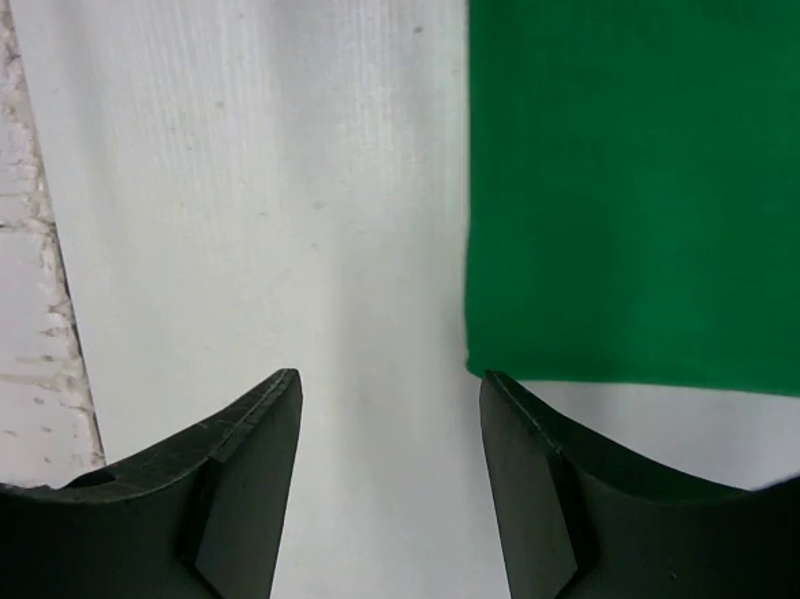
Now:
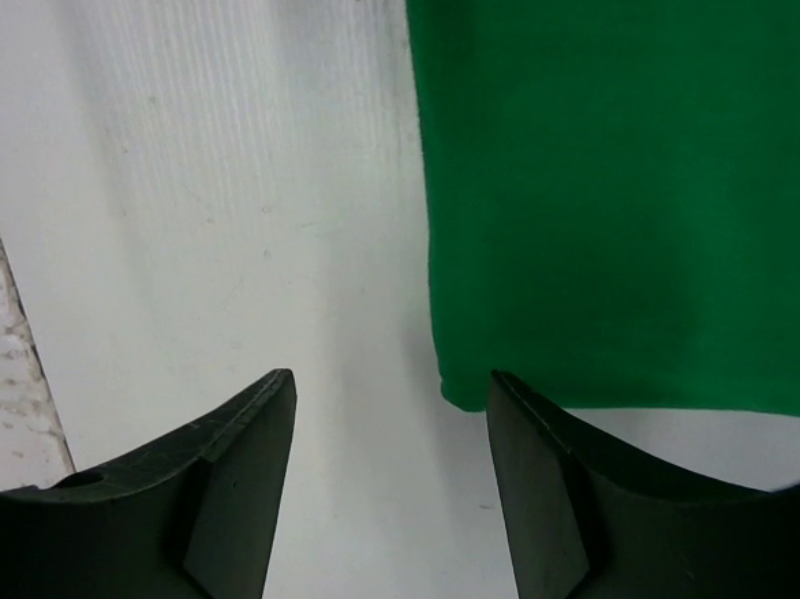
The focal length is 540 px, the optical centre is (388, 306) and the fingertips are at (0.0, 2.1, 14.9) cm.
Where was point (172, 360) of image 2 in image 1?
[212, 341]
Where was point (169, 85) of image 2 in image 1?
[238, 92]
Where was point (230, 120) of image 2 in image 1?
[291, 126]
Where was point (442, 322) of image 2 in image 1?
[475, 309]
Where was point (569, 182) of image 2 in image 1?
[596, 190]
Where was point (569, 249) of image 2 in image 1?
[593, 248]
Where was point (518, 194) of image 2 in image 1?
[551, 198]
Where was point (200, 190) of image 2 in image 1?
[256, 186]
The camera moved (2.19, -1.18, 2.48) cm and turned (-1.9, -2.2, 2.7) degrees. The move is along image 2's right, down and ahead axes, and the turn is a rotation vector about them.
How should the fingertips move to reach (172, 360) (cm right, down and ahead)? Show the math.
Match in image 1: (212, 341)
Lens distortion: small
Without the rotation = (212, 341) rotated by (1.9, 2.2, -2.7) degrees = (236, 330)
Disparity in x = 236 − 172 = 64 px
Pixels from centre = 236 − 388 = -152 px
Depth = (focal length × move right − pixels from centre × move ahead) ÷ disparity = (540 × 2.19 − (-152) × 2.48) ÷ 64 = (1182.6 − (-376.96)) ÷ 64 = 1559.56 ÷ 64 = 24.4 cm
Right of the camera = (x − centre x) × depth ÷ focal length = (172 − 388) × 24.4 ÷ 540 = -9.8 cm
Down from the camera = (y − centre y) × depth ÷ focal length = (360 − 306) × 24.4 ÷ 540 = 2.4 cm
Offset = (right, down, depth) − fingertips = (-9.8, 2.4, 24.4) − (0.0, 2.1, 14.9) = (-9.8, 0.3, 9.5) cm
Would the fingertips close on that exact spot? no
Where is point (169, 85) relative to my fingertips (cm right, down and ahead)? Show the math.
Match in image 1: (238, 92)
Lens distortion: small
Without the rotation = (238, 92) rotated by (1.9, 2.2, -2.7) degrees = (248, 80)
Disparity in x = 248 − 169 = 79 px
Pixels from centre = 248 − 388 = -140 px
Depth = (focal length × move right − pixels from centre × move ahead) ÷ disparity = (540 × 2.19 − (-140) × 2.48) ÷ 79 = (1182.6 − (-347.2)) ÷ 79 = 1529.8 ÷ 79 = 19.4 cm
Right of the camera = (x − centre x) × depth ÷ focal length = (169 − 388) × 19.4 ÷ 540 = -7.9 cm
Down from the camera = (y − centre y) × depth ÷ focal length = (85 − 306) × 19.4 ÷ 540 = -7.9 cm
Offset = (right, down, depth) − fingertips = (-7.9, -7.9, 19.4) − (0.0, 2.1, 14.9) = (-7.9, -10.0, 4.5) cm
Would the fingertips close on that exact spot? no
